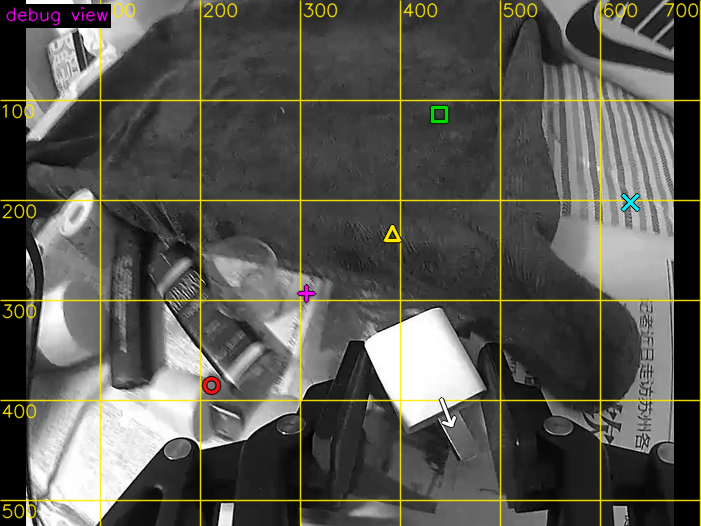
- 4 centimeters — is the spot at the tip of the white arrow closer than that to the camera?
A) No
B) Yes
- A) No
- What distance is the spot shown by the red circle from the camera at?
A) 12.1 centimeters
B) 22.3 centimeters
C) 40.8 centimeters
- A) 12.1 centimeters
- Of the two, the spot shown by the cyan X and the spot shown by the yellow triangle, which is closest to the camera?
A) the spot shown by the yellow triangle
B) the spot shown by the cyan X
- A) the spot shown by the yellow triangle
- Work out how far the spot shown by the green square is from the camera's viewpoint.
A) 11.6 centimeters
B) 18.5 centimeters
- B) 18.5 centimeters
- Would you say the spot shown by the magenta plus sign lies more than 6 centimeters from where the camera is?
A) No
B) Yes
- B) Yes
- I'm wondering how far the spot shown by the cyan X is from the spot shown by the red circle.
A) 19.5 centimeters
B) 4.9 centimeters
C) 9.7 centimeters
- A) 19.5 centimeters
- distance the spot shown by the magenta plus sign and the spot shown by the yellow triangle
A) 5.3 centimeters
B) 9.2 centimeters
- A) 5.3 centimeters
